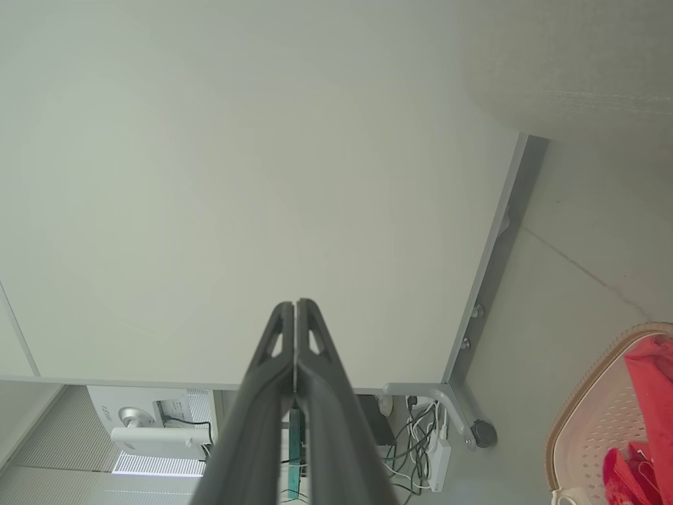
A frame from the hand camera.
Q: How far back from the lens is the spot at x=23, y=150?
a. 60.7cm
b. 127.6cm
c. 268.0cm
A: a. 60.7cm
Q: Work out how far the spot at x=396, y=435 is from the camera's viewpoint.
a. 159.1cm
b. 36.8cm
c. 76.6cm
d. 330.5cm
A: a. 159.1cm
Q: If you stretched a string from the spot at x=276, y=276 straight to the spot at x=515, y=283, how long would it be?
a. 81.1cm
b. 125.7cm
c. 194.8cm
d. 52.3cm
A: d. 52.3cm
